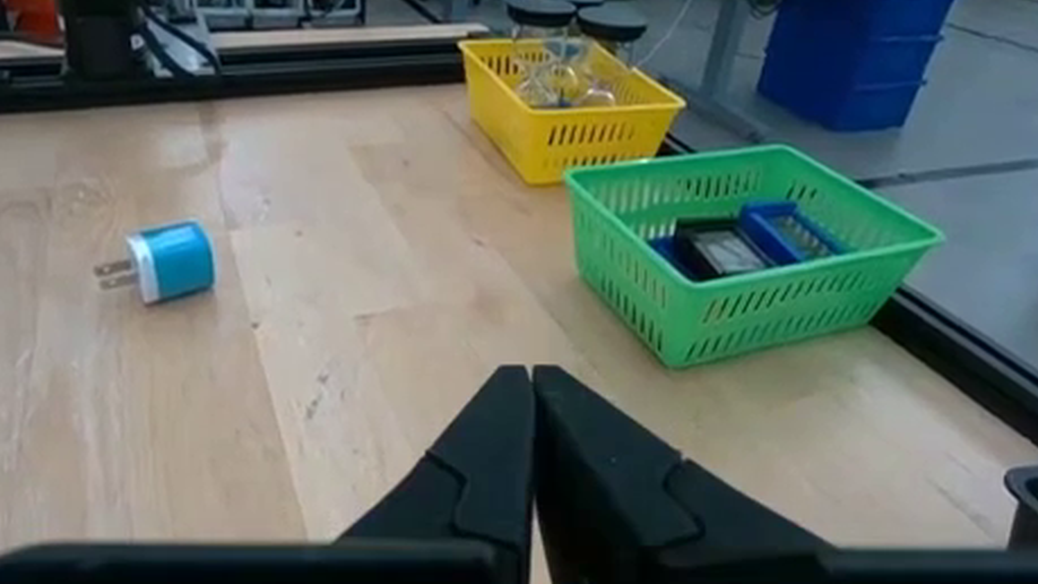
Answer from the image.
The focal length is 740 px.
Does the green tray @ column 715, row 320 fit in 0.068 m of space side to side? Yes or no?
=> no
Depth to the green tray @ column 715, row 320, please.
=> approximately 0.316 m
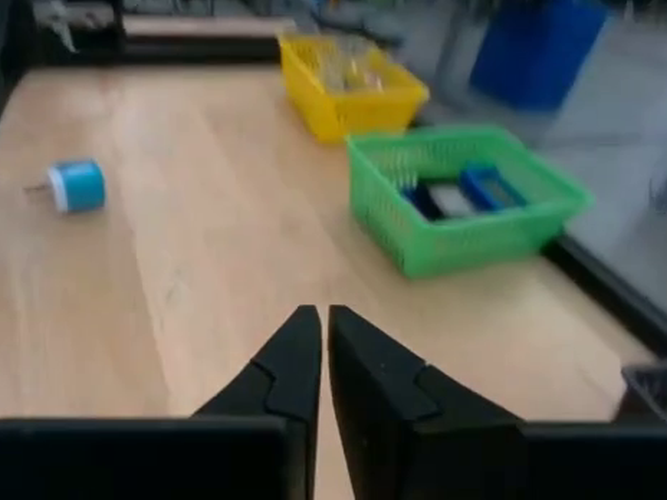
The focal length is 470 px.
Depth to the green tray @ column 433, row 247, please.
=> approximately 0.299 m
